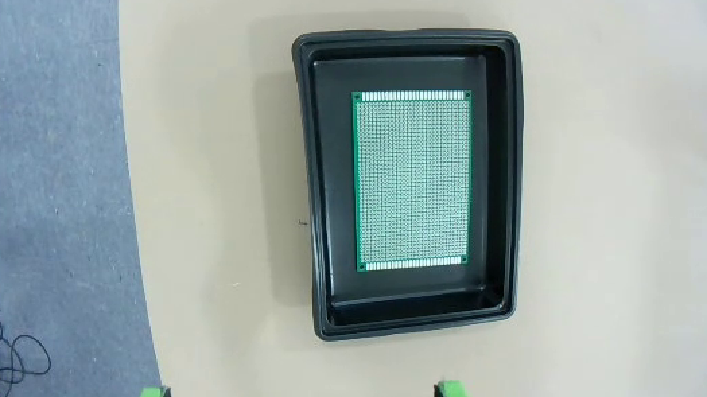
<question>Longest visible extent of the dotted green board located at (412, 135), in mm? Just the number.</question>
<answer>119</answer>
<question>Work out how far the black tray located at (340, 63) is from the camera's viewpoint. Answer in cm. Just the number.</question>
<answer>28.7</answer>
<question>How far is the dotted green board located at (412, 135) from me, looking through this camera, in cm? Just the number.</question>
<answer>30.3</answer>
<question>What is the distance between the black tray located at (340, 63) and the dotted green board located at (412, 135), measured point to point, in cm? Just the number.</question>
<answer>6.5</answer>
